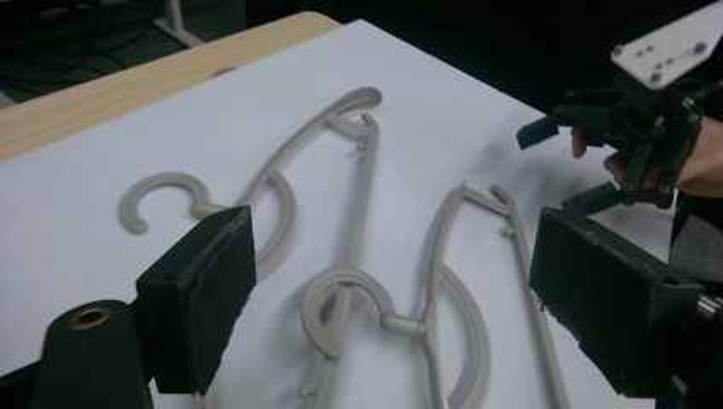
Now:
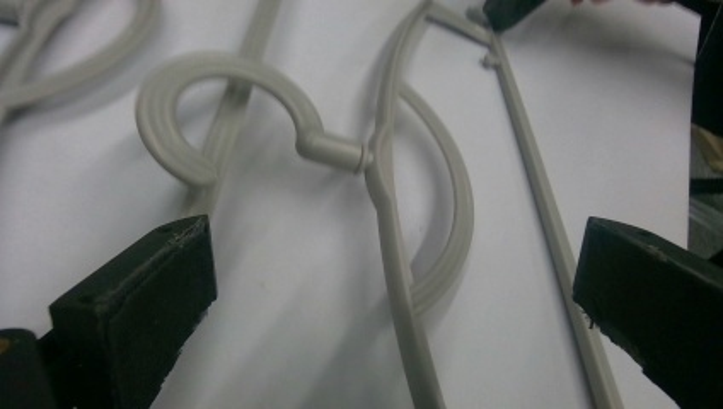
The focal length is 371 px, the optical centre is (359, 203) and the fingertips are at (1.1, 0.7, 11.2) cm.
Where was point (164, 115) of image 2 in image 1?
[313, 314]
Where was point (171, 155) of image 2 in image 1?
[319, 340]
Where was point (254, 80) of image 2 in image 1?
[356, 283]
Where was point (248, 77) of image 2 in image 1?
[352, 281]
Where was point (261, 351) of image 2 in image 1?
out of view
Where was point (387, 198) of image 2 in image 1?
[434, 356]
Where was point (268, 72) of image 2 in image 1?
[364, 277]
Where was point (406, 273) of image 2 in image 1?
[445, 406]
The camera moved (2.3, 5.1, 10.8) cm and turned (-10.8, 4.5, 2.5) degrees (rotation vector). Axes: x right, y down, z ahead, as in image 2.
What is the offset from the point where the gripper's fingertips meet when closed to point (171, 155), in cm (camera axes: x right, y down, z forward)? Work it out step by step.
Same point in image 1: (319, 340)
Lens distortion: small
With the camera's turn undone = (319, 340) rotated by (10.8, -4.5, -2.5) degrees = (296, 268)
Disparity in x = 296 - 171 = 125 px
Pixels from centre = 296 - 359 = -63 px
Depth = (focal length * move right - pixels from centre * move ahead) / disparity = (371 * 2.3 - (-63) * 10.8) / 125 = (853.3 - (-680.4)) / 125 = 1533.7 / 125 = 12.3 cm
Right of the camera = (x - centre x) * depth / focal length = (171 - 359) * 12.3 / 371 = -6.2 cm
Down from the camera = (y - centre y) * depth / focal length = (155 - 203) * 12.3 / 371 = -1.6 cm
Offset = (right, down, depth) - fingertips = (-6.2, -1.6, 12.3) - (1.1, 0.7, 11.2) = (-7.3, -2.3, 1.1) cm
Between the fingers? no
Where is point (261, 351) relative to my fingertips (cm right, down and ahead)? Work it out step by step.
Same point in image 1: out of view, so can't triangulate
Depth by eye: about 12.5 cm
Right of the camera = (x - centre x) * depth / focal length = (261 - 359) * 12.5 / 371 = -3.3 cm
Down from the camera = (y - centre y) * depth / focal length = (351 - 203) * 12.5 / 371 = 5.0 cm
Offset = (right, down, depth) - fingertips = (-3.3, 5.0, 12.5) - (1.1, 0.7, 11.2) = (-4.4, 4.3, 1.3) cm
Between the fingers? no
